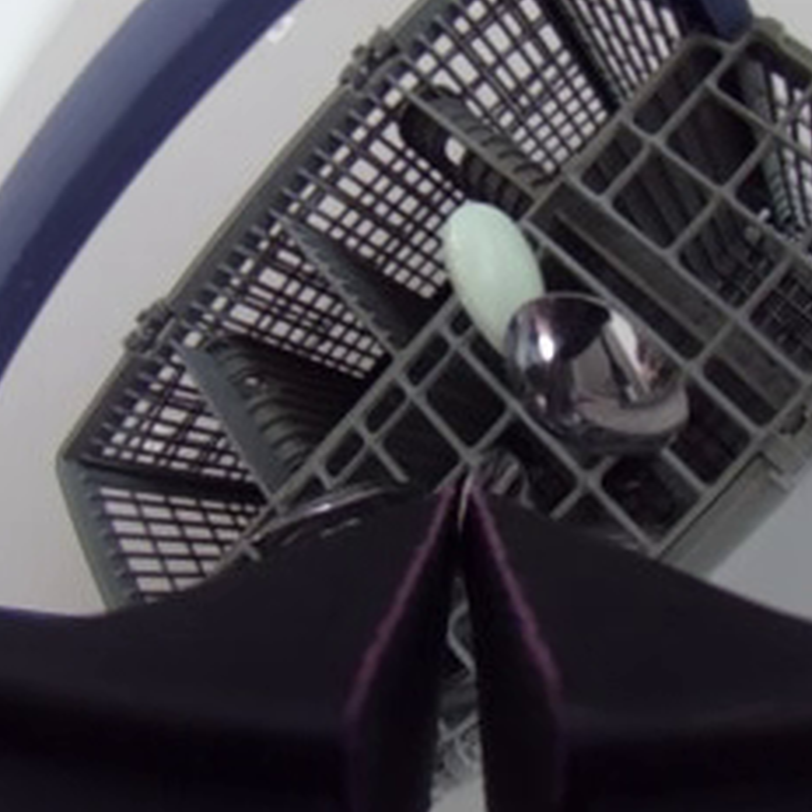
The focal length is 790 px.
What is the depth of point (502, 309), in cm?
12.0
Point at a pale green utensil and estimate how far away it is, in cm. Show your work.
Location: (488, 264)
Edges: (445, 224), (524, 303)
Apparent size = √((524 - 445)² + (303 - 224)²) = 112 px
Physical size ≈ 1.7 cm
Distance from the camera = focal length × physical size / apparent size = 790 × 1.7 / 112 = 12.0 cm
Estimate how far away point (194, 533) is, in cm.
25.1
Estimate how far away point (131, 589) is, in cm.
20.6
